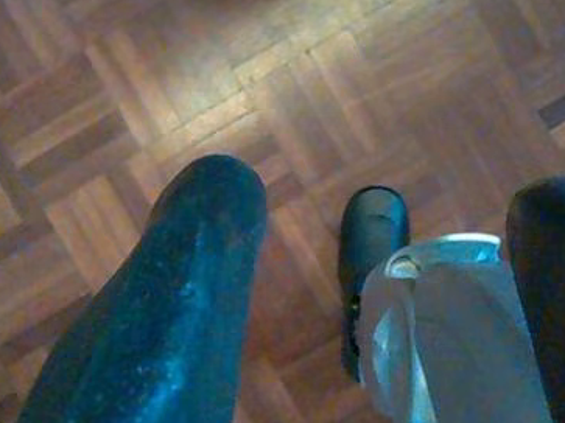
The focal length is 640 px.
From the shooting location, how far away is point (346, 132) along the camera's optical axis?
0.647 meters

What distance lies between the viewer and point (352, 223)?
2.068ft

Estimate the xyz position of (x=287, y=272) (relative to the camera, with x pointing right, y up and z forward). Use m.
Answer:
(0.005, -0.063, 0.664)

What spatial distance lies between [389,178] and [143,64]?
0.930 feet

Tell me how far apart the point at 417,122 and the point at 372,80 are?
0.211 ft

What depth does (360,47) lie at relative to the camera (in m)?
0.638

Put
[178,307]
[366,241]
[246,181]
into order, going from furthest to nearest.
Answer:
[366,241] → [246,181] → [178,307]

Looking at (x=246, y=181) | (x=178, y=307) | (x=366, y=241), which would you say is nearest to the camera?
(x=178, y=307)

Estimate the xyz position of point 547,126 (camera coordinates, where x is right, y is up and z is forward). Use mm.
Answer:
(275, 87, 626)

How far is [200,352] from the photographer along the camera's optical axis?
2.52 inches

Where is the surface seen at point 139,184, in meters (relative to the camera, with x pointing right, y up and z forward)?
(-0.149, 0.029, 0.673)

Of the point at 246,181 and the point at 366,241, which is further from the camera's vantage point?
the point at 366,241

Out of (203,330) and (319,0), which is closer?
(203,330)

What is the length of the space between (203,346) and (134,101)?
2.082ft

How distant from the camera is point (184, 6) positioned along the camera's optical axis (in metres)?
0.655

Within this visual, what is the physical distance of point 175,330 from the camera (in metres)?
0.063

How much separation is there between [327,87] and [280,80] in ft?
0.162

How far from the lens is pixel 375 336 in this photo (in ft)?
1.237

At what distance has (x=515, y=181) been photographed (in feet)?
2.082

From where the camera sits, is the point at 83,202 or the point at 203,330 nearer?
the point at 203,330

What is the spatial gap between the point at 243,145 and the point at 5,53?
272 mm

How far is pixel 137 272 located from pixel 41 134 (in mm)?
661

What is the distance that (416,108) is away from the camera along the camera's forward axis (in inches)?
25.11
